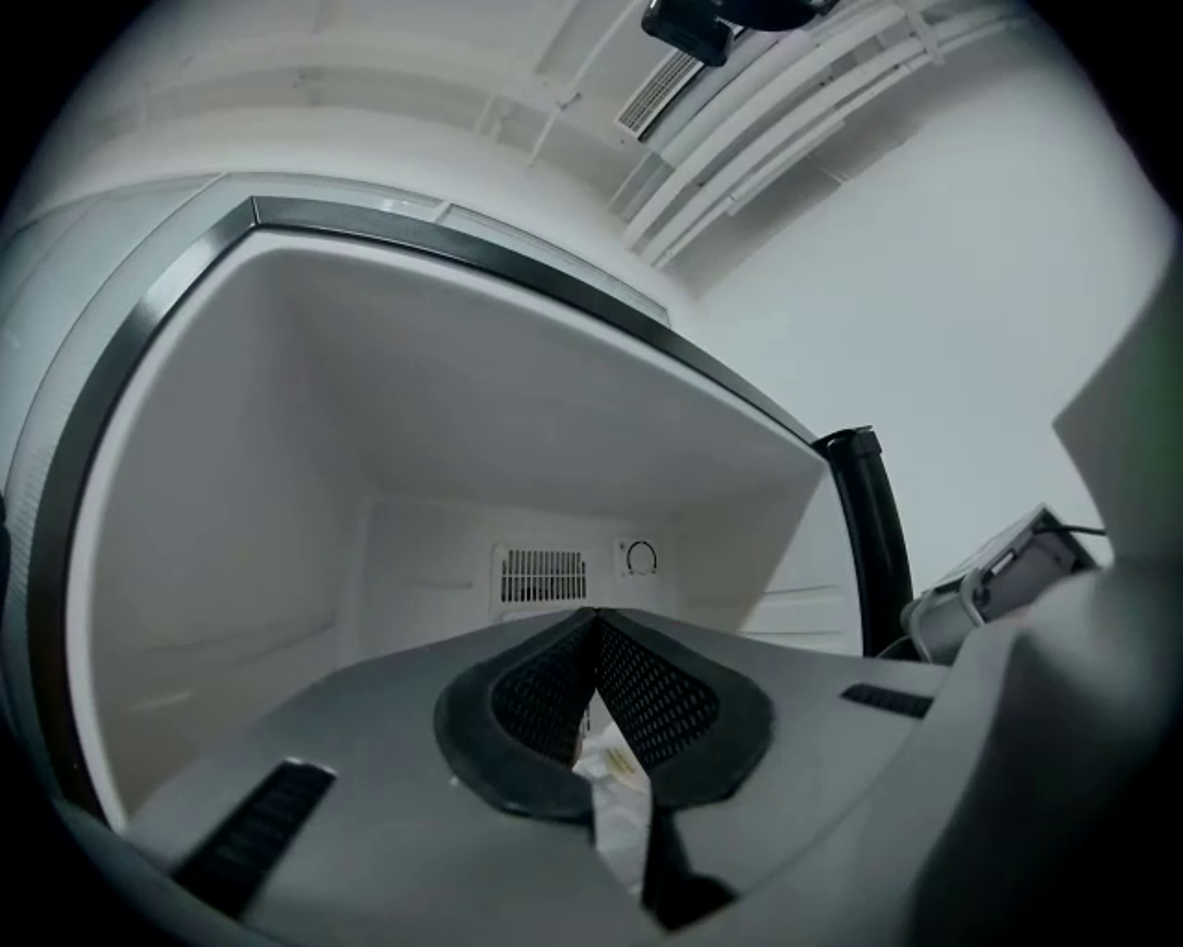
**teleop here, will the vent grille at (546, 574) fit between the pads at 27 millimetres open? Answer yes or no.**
No.

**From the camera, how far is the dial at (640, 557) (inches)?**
Somewhere near 12.6 inches.

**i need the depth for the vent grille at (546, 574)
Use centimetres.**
About 25.7 centimetres from the camera.

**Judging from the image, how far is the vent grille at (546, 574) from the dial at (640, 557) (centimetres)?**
Roughly 11.9 centimetres in a straight line.

